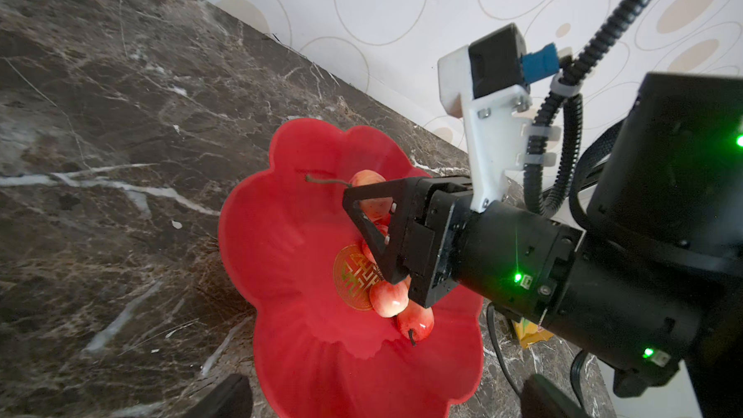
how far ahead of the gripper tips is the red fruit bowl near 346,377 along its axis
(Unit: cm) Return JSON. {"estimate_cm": 7.4}
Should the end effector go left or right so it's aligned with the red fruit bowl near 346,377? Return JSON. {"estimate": "left"}
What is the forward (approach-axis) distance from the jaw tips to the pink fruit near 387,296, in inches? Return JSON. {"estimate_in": 5.1}
